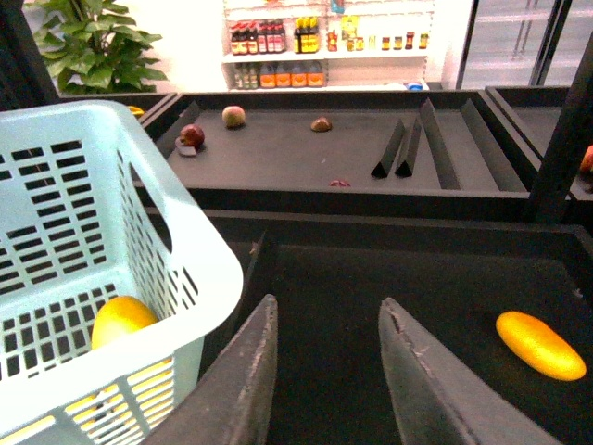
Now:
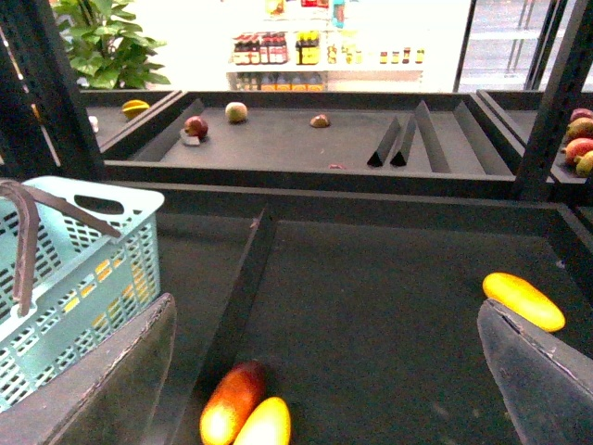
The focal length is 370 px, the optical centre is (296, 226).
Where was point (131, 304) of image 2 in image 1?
hidden
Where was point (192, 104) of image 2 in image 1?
[188, 107]
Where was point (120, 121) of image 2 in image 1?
hidden
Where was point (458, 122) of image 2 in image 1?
[465, 123]
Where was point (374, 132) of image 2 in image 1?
[378, 136]
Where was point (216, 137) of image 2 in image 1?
[213, 145]
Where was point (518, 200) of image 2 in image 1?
[532, 222]
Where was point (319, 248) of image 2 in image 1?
[322, 278]
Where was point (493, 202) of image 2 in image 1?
[506, 225]
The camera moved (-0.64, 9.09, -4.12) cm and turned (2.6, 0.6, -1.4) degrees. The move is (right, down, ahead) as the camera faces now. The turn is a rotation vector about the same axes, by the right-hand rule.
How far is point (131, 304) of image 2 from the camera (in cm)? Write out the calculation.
In image 1: hidden, so can't triangulate
Depth ≈ 55.8 cm
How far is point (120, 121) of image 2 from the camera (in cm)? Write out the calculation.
In image 1: hidden, so can't triangulate
Depth ≈ 145.9 cm
